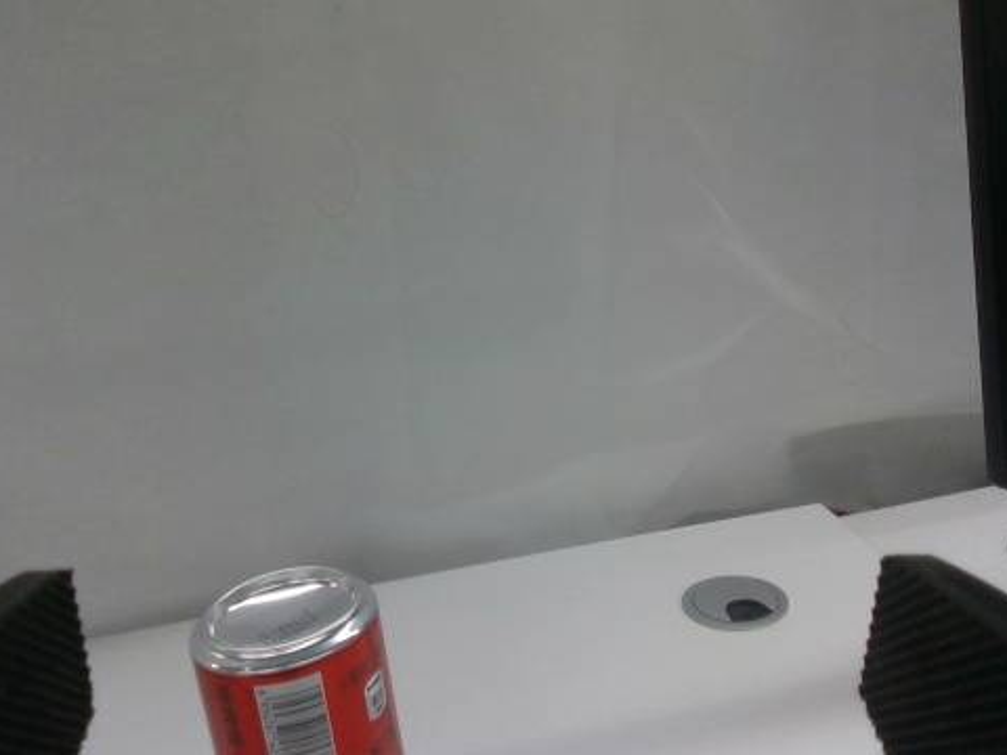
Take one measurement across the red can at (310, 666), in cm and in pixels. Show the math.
Real size ≈ 5.4 cm
Edges: (199, 686), (385, 654)
Apparent size = √((385 - 199)² + (686 - 654)²) = 189 px
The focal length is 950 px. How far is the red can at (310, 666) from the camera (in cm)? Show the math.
Depth = focal length × real size / apparent size = 950 × 5.4 / 189 = 27.1 cm
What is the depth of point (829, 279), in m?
0.663
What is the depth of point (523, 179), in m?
0.593
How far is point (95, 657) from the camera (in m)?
0.572
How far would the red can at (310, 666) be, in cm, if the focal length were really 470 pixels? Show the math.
Depth = focal length × real size / apparent size = 470 × 5.4 / 189 = 13.4 cm
